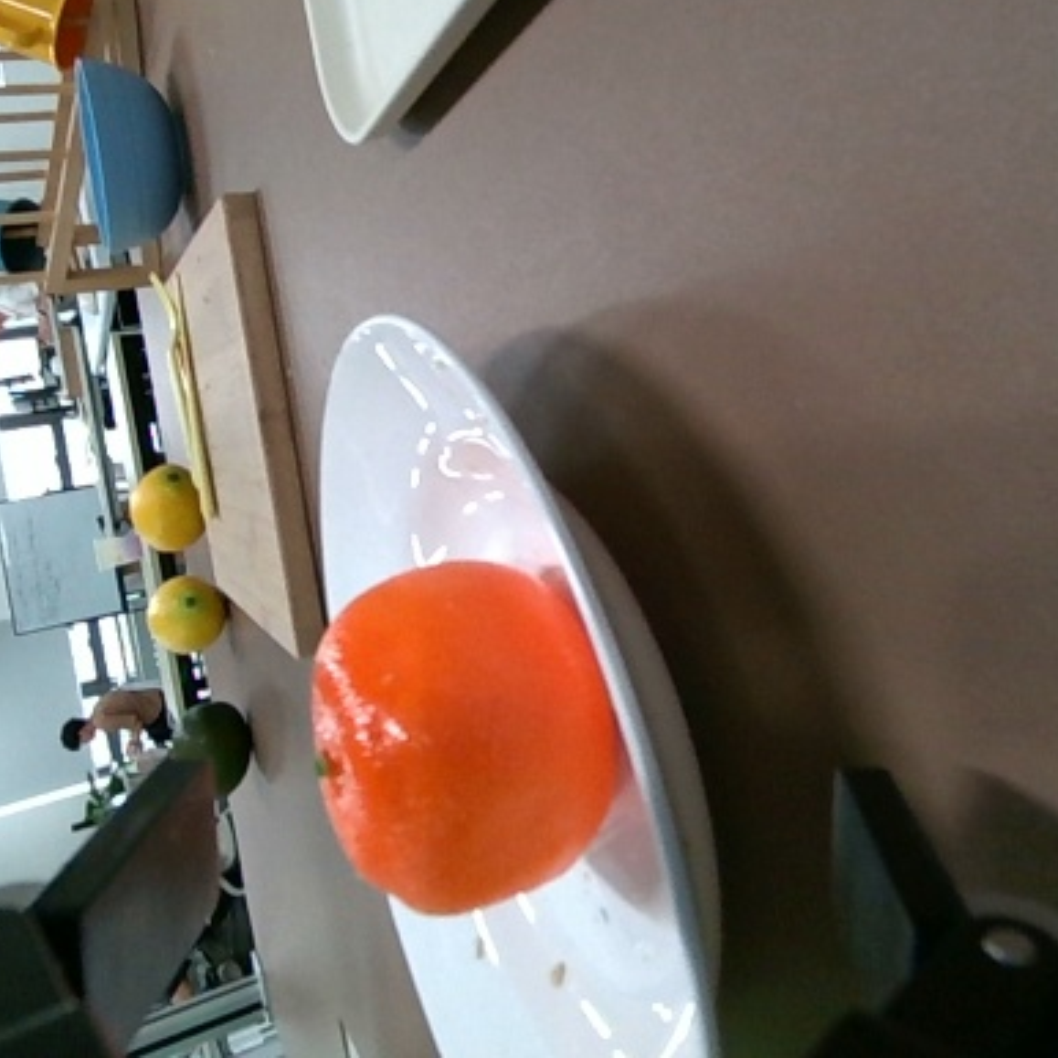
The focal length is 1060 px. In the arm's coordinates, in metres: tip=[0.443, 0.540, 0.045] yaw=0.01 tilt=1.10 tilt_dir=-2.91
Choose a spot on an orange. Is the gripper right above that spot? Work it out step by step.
Orange: at (461, 700)
Where the gripper would land: (670, 743)
Offset right in the image: about -0.041 m
Offset up in the image: about -0.009 m (measured parallel to the ground, though from here the point appears above the landing spot)
Image right, in the arm's axes = (cos(yaw), sin(yaw)) = (cos(0.01), sin(0.01)) = (1.000, 0.010)
Image up, in the arm's axes = (-sin(yaw), cos(yaw)) = (-0.010, 1.000)
Move = offset right * image right + offset up * image up = -0.041 * (1.000, 0.010) + (-0.009) * (-0.010, 1.000) = (-0.041, -0.009) m
Goal = tip + move = (0.443, 0.540) + (-0.041, -0.009) = (0.402, 0.531) m
Length of the move = sqrt((-0.041)^2 + (-0.009)^2) = 0.042 m
Lined up (within 0.02 m)? 0.042 >= 0.02, so no
